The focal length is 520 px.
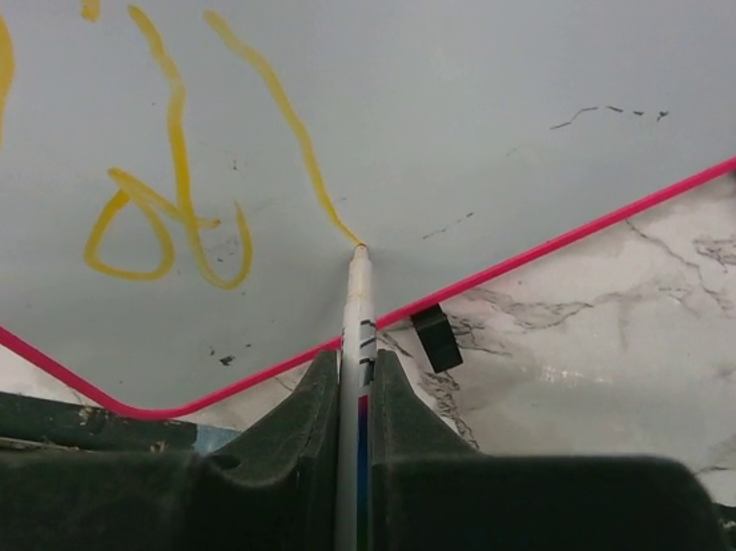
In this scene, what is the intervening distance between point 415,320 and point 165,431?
0.444ft

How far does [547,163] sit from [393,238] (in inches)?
2.30

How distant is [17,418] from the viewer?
25.4cm

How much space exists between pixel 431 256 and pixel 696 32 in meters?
0.11

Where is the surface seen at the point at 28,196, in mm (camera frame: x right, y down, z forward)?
(-93, -22, 146)

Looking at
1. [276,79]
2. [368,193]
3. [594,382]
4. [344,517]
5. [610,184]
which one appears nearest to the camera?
[344,517]

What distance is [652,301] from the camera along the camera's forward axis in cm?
22.4

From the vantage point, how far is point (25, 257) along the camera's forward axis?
0.16 m

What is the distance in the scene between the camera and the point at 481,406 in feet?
0.76

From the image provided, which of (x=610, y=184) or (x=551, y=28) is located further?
(x=610, y=184)

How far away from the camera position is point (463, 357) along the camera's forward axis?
0.23m

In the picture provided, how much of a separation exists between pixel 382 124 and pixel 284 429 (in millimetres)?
97

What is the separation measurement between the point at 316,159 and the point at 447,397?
12.9 cm

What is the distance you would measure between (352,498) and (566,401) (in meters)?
0.16

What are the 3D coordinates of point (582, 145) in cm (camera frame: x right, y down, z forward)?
(7.2, -4.4, 17.5)

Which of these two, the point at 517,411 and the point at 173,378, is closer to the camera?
the point at 173,378

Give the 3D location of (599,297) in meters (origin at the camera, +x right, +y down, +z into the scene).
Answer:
(0.102, 0.010, 0.226)

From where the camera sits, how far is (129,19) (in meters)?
0.12

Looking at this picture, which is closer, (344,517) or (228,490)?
(228,490)

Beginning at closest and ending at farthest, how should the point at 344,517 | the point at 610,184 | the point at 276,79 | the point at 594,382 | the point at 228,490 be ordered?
the point at 228,490 → the point at 344,517 → the point at 276,79 → the point at 610,184 → the point at 594,382

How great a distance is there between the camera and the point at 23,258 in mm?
157

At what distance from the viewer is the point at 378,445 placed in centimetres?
8.3

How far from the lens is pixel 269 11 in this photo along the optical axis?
0.422ft
